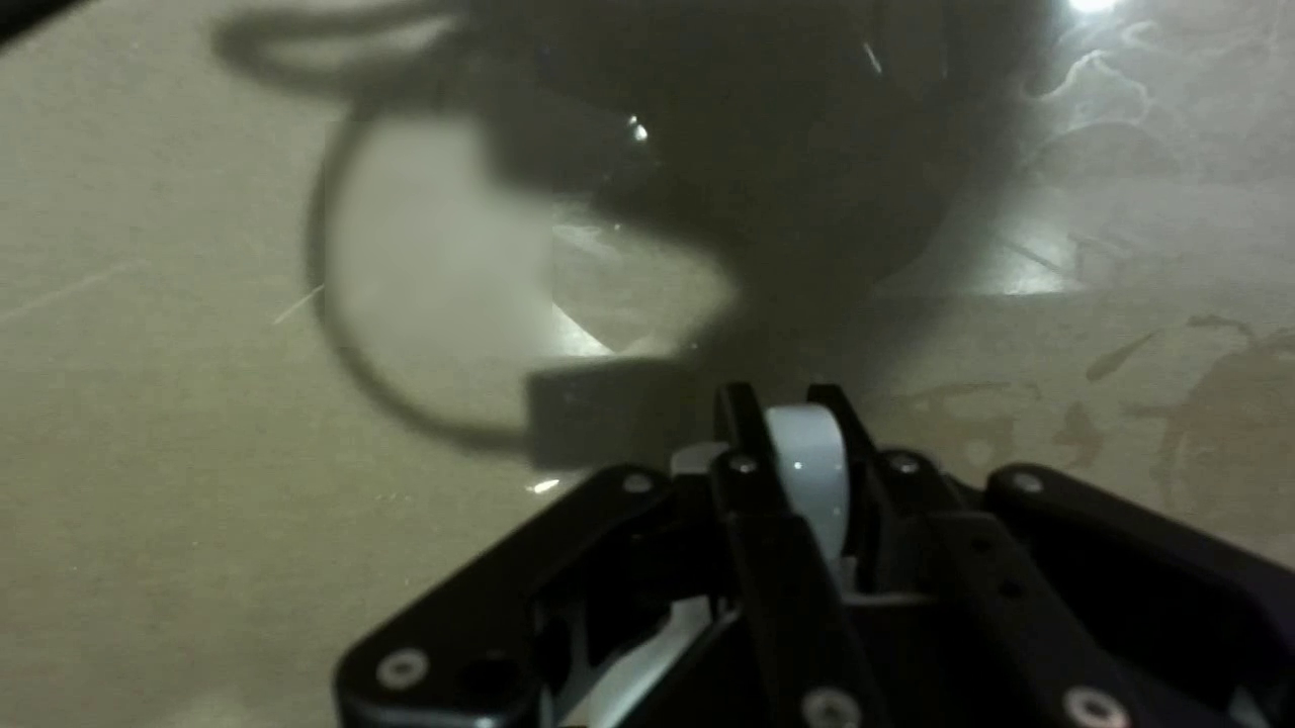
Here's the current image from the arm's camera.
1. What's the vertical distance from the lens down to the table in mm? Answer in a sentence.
It's 176 mm up.
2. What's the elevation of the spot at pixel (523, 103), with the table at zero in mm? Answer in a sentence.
Its height is 0 mm.
